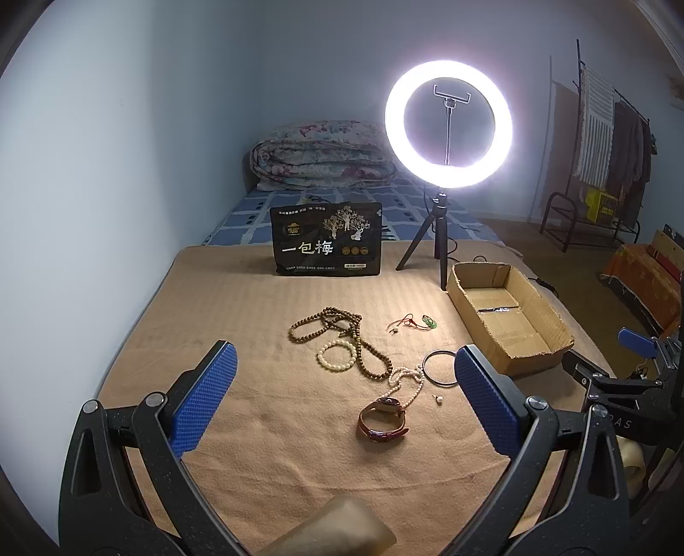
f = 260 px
To fill a windowsill from end to end, which would you need a smaller number of, the black snack bag at (x=328, y=238) or the brown-strapped watch? Answer in JSON. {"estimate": "the black snack bag"}
Would it be a mistake to say the black snack bag at (x=328, y=238) is bigger than the brown-strapped watch? Answer in JSON. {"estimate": "no"}
